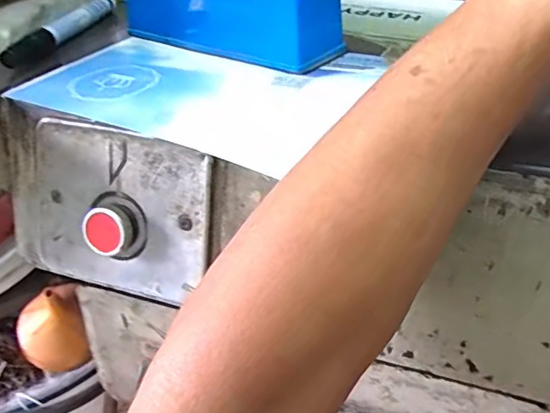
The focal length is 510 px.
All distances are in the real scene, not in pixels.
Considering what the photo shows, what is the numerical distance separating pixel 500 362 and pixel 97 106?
25.8cm

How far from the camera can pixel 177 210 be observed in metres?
0.289

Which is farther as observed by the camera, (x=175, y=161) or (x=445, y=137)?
(x=175, y=161)

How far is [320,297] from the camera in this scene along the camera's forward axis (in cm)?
18.0

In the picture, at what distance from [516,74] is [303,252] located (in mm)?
104

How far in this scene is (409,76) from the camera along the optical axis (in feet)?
0.637

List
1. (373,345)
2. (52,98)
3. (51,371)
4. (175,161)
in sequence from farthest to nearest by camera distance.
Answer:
(51,371) > (52,98) > (175,161) > (373,345)

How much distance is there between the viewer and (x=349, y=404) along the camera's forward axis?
0.345 metres

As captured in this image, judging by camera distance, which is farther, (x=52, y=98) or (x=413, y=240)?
(x=52, y=98)

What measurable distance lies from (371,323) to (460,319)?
8.5 cm

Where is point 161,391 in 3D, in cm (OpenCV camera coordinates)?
(-3.9, 6.4, 18.4)

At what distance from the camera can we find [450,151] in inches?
7.38

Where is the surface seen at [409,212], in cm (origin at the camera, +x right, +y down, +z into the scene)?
(4.9, 0.2, 18.6)

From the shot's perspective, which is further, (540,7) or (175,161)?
(175,161)

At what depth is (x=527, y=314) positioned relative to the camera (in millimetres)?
244

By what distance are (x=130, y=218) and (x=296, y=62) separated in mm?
139

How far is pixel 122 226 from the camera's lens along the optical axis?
0.295 m

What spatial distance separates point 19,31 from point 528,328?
1.231ft

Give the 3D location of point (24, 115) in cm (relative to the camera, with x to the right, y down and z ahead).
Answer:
(-15.2, -5.5, 31.7)

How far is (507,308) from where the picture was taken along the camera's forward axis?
247 mm

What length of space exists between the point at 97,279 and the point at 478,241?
0.222 meters

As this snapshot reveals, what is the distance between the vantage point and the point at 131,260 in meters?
0.312

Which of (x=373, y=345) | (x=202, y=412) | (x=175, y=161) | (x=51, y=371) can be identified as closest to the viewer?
(x=202, y=412)
